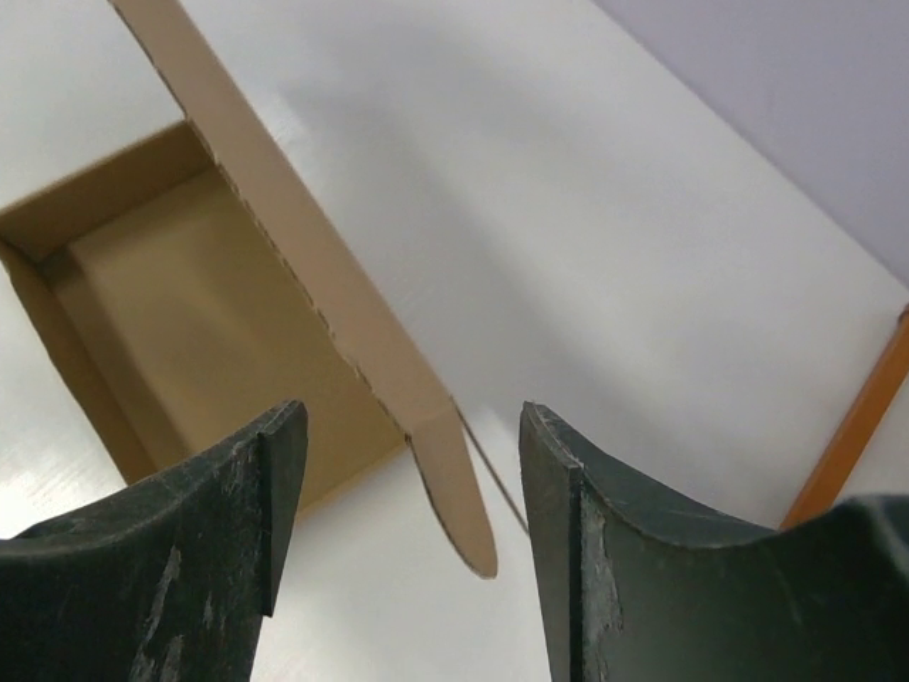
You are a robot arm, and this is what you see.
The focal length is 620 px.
- Along the approach axis only, how far from the fingertips to the plain brown corrugated cardboard box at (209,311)?
Options: 357 mm | 211 mm | 607 mm
- 211 mm
- which way to nudge the arm for the plain brown corrugated cardboard box, left or right
Options: right | left
- left
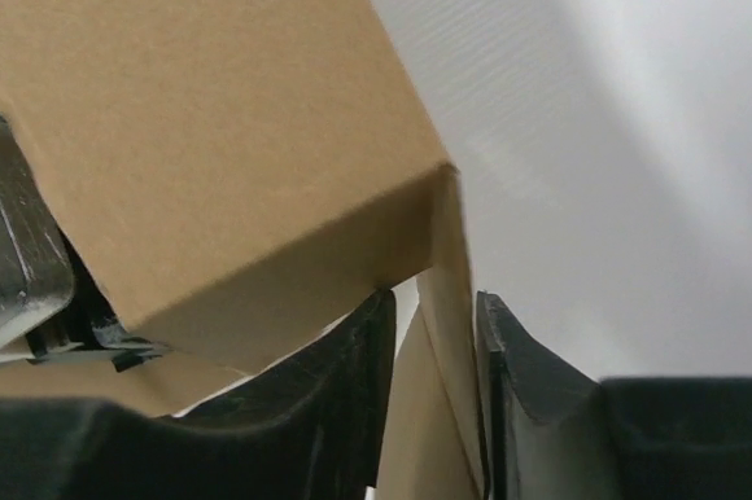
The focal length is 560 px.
- Along the approach axis only, how far from the fingertips to the plain brown corrugated cardboard box at (176,53)?
Options: 31 mm | 17 mm
- 17 mm
- which way to nudge the arm for the plain brown corrugated cardboard box at (176,53), left or right
Options: right | left
- left
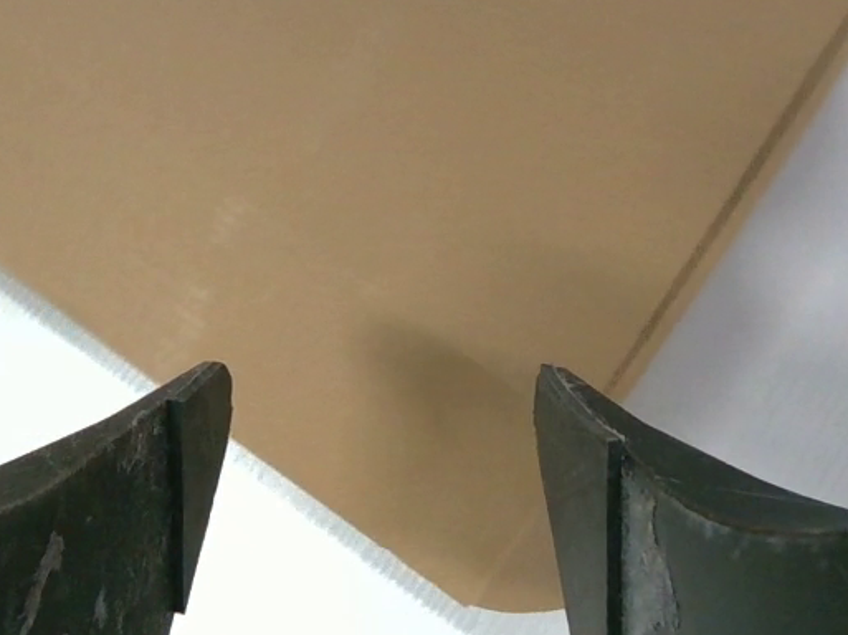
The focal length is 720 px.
- Along the approach axis only, how far from the fingertips to the cardboard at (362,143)?
Options: 171 mm | 86 mm
- 86 mm
